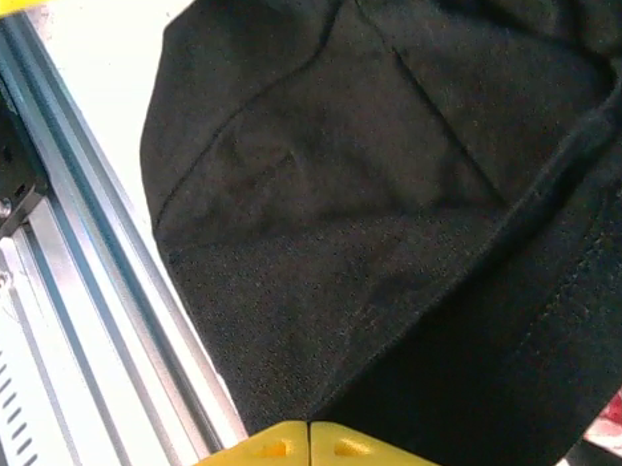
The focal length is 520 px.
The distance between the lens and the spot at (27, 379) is 32 centimeters.
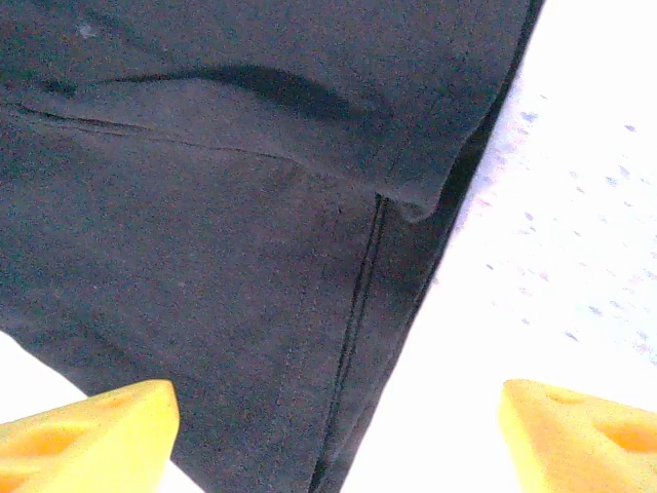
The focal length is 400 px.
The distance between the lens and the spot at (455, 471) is 13 centimeters.
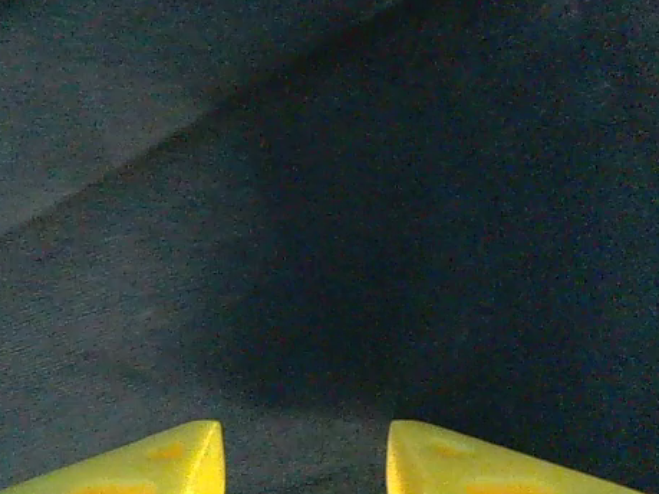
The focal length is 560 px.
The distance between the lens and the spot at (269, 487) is 12 centimeters.
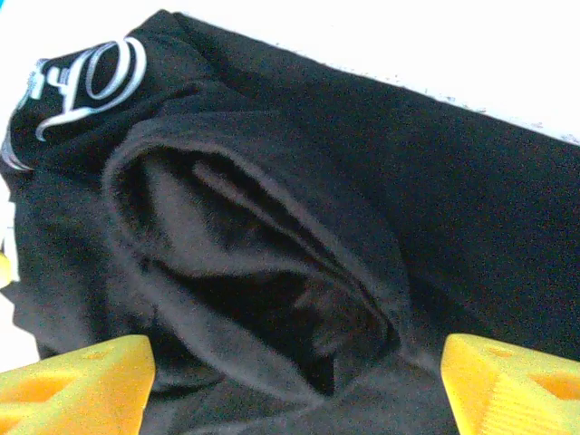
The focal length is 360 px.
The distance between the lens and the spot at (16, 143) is 19 centimeters.
